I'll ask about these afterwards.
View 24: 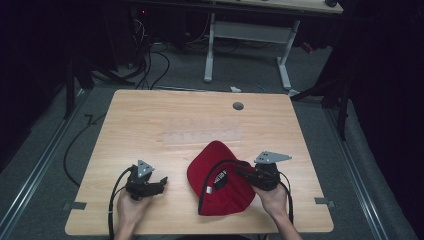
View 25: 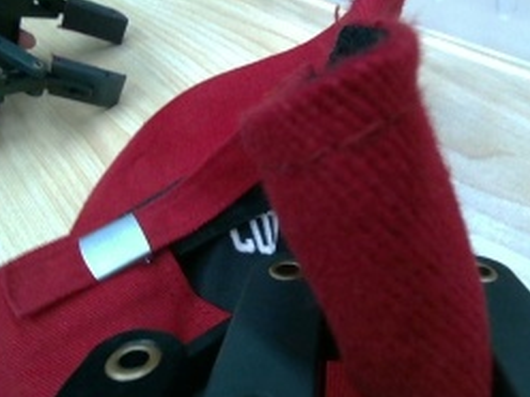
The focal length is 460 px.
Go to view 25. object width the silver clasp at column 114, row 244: 2.7 cm
